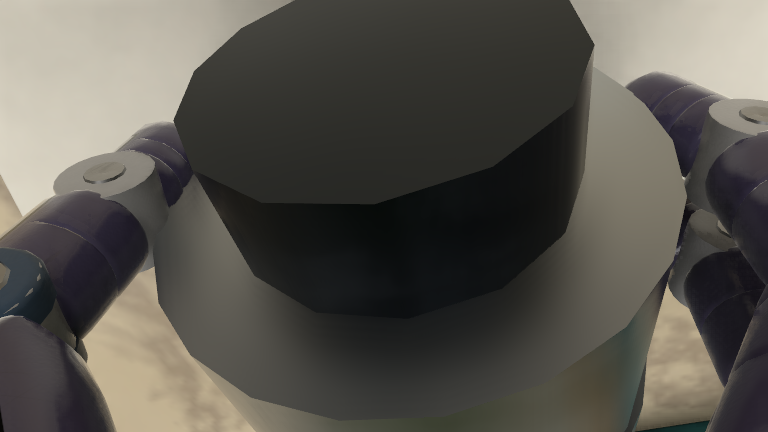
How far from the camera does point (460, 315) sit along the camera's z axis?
83mm

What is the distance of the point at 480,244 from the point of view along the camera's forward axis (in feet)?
0.252

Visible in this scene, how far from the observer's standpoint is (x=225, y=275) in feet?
0.323

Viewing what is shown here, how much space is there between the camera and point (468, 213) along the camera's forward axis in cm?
7.2

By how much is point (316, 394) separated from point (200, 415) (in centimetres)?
24.0

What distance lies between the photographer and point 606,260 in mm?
85

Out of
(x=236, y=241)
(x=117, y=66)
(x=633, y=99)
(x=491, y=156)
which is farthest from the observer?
(x=117, y=66)

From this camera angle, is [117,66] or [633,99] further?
[117,66]

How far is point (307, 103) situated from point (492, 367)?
48 millimetres

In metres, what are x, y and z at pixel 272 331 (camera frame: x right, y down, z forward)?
(-0.018, 0.018, 0.088)

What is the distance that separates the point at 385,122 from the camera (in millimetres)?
78

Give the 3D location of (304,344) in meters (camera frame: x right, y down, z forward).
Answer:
(-0.012, 0.020, 0.085)

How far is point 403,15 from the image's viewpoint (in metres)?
0.100

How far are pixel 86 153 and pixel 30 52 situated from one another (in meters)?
0.037

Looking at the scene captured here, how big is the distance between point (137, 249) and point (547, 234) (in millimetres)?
72

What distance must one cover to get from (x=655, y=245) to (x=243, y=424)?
0.847ft

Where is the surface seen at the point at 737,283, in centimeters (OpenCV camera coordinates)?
(6.0, 1.2, 9.5)

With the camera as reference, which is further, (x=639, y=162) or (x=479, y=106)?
(x=639, y=162)

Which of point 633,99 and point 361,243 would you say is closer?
point 361,243

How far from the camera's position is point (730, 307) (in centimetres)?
9.2

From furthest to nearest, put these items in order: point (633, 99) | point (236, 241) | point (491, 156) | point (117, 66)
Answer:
point (117, 66), point (633, 99), point (236, 241), point (491, 156)

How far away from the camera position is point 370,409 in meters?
0.076
